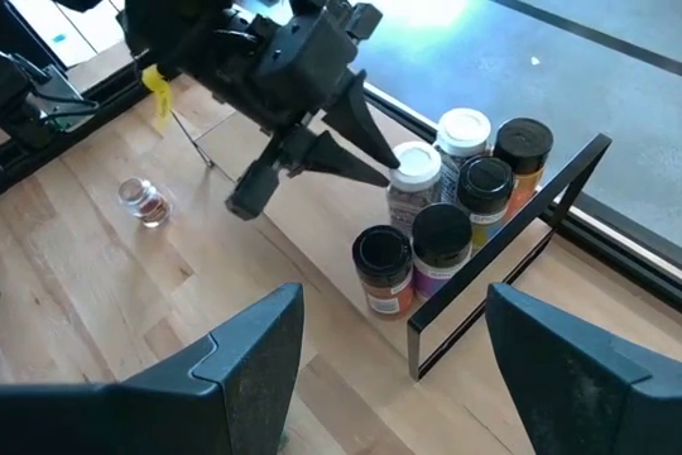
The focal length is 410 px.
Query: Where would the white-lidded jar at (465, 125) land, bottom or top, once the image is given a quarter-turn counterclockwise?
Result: top
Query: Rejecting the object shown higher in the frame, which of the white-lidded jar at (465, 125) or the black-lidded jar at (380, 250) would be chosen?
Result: the black-lidded jar
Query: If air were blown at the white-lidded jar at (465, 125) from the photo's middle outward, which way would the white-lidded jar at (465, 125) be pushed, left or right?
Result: right
